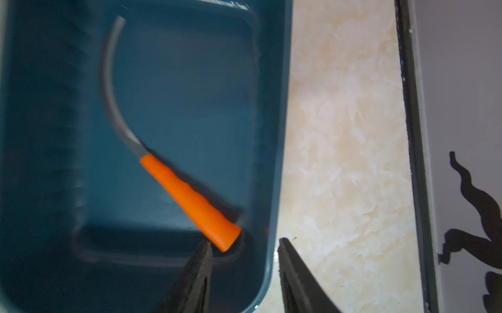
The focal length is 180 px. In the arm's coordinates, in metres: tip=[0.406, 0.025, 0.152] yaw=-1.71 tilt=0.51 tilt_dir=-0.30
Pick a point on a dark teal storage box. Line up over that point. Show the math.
Dark teal storage box: pixel (190, 81)
Going straight down, the gripper lands at: (236, 198)
Offset right in the image ≈ -0.061 m
Offset up in the image ≈ 0.138 m
Image right, in the arm's axes = (cos(yaw), sin(yaw)) = (cos(-1.71), sin(-1.71)) = (-0.139, -0.990)
Image up, in the arm's axes = (-sin(yaw), cos(yaw)) = (0.990, -0.139)
Move = offset right * image right + offset up * image up = -0.061 * (-0.139, -0.990) + 0.138 * (0.990, -0.139) = (0.145, 0.041) m
Target = tip + move = (0.406, 0.025) + (0.145, 0.041) = (0.551, 0.066) m
Distance to move = sqrt(0.145^2 + 0.041^2) = 0.151 m
Lined up before moving (within 0.02 m)? 0.151 >= 0.02, so no
